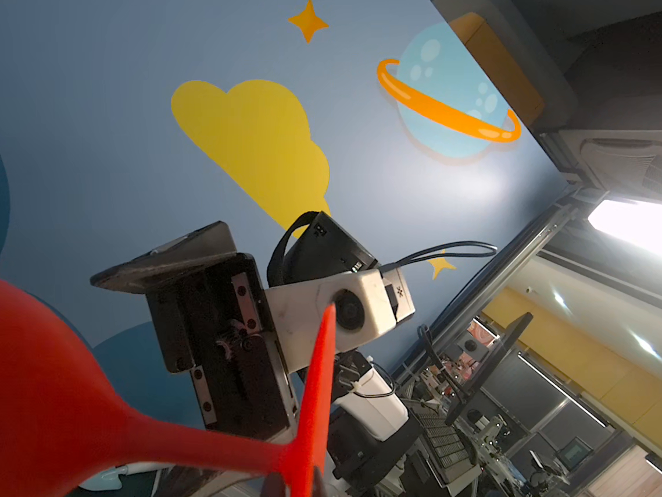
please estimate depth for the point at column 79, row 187 63.8 centimeters.
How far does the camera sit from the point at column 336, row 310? 22.4 centimeters.
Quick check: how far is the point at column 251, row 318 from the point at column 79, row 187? 57.4 centimeters.
